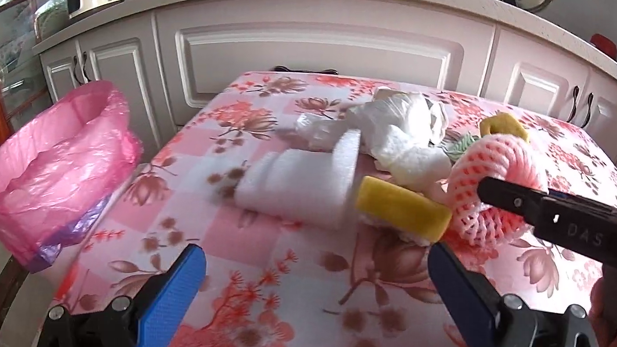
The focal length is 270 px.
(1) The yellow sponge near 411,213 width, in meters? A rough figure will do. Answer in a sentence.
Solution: Edge to edge, the yellow sponge near 411,213 spans 0.03 m.
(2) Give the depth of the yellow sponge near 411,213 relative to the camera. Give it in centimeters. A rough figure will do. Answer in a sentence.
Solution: The yellow sponge near 411,213 sits 17 cm from the camera.
